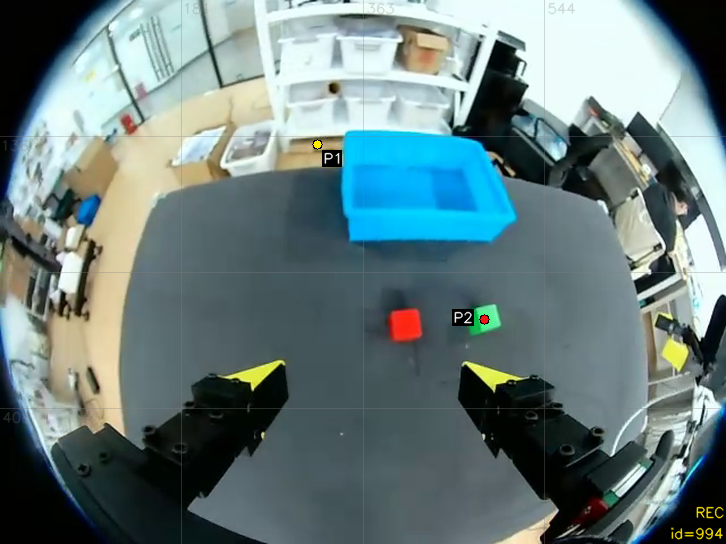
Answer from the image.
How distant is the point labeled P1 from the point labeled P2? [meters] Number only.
1.48
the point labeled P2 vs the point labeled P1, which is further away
point labeled P1
